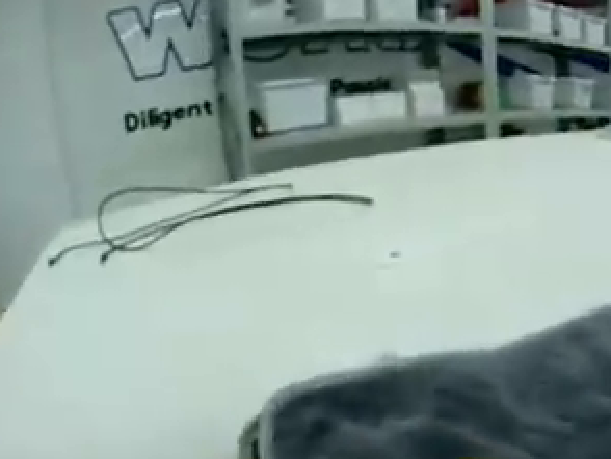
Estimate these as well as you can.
Query: quick q: the spot at column 385, row 98 under 1 meter from the cam?
Result: No.
Query: quick q: the spot at column 414, row 455 under 0.4 meters from the cam?
Result: Yes.
Query: quick q: the white table located at column 323, row 300 under 0.6 meters from the cam?
Result: Yes.
Query: quick q: the spot at column 568, row 260 under 0.2 meters from the cam?
Result: No.
Query: quick q: the spot at column 578, row 9 under 1 meter from the cam?
Result: No.
